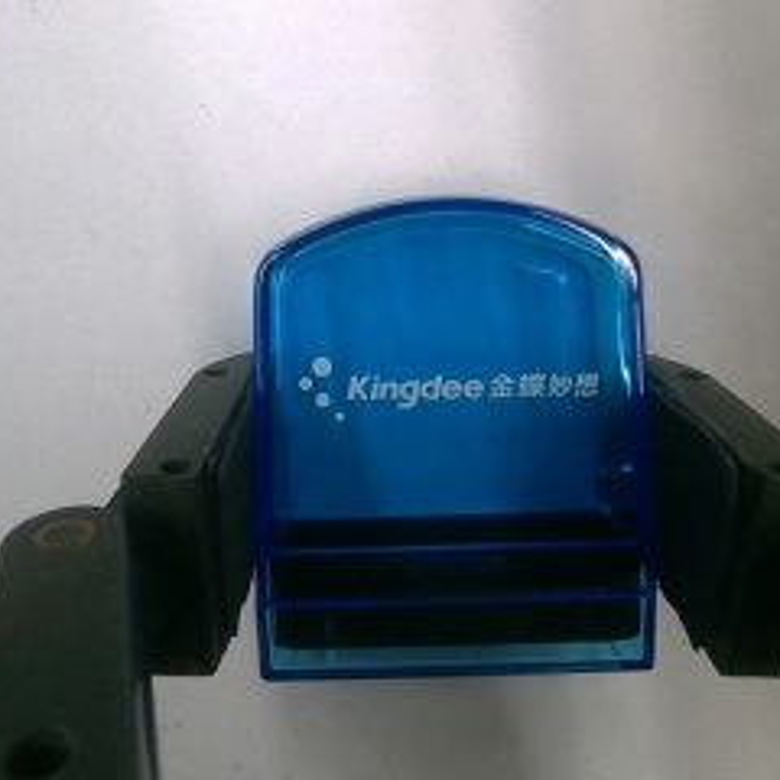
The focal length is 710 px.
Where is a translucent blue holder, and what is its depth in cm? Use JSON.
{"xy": [453, 495], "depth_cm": 8.2}
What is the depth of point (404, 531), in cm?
8.2
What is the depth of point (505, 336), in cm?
8.1
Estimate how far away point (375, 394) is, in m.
0.08
